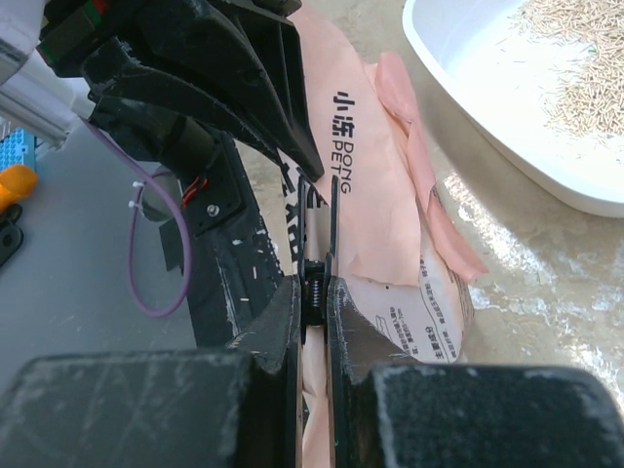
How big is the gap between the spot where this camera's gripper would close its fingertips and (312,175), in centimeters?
7.7

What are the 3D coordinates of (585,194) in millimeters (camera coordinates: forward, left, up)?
(214, -150, 26)

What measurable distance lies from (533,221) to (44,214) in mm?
663

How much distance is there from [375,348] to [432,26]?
0.351 metres

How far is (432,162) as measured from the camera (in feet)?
1.148

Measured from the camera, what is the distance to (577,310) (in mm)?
262

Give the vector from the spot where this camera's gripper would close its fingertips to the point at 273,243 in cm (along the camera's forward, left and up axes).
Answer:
(24.3, 4.6, 1.4)

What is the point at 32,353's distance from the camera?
48.2cm

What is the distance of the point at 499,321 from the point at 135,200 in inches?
17.60

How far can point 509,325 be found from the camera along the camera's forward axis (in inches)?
10.90

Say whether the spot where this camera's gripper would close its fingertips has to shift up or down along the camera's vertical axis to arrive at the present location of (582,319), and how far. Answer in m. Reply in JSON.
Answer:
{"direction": "down", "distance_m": 0.036}

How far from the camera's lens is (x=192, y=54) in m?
0.129

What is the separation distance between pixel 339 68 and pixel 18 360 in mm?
545

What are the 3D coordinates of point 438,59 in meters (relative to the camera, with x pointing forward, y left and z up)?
(0.360, -0.112, 0.170)

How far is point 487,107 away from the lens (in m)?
0.343

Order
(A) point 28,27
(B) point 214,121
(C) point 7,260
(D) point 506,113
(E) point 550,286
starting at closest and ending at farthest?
(A) point 28,27 → (B) point 214,121 → (E) point 550,286 → (D) point 506,113 → (C) point 7,260

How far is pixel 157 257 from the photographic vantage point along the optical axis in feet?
1.469

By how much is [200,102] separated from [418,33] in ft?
0.797

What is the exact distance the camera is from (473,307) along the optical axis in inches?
11.40

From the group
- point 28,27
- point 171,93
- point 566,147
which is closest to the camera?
point 28,27

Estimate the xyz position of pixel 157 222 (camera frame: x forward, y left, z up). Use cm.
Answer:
(46.9, 19.9, 2.1)

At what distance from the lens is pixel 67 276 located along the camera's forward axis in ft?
1.670

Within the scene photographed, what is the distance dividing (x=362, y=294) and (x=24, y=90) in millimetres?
687

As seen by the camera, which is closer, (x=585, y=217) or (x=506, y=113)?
(x=585, y=217)

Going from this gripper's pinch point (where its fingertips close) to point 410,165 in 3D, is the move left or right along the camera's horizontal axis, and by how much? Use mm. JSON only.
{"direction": "right", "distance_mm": 57}

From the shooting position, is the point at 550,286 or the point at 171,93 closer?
the point at 171,93

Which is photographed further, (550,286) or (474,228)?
(474,228)
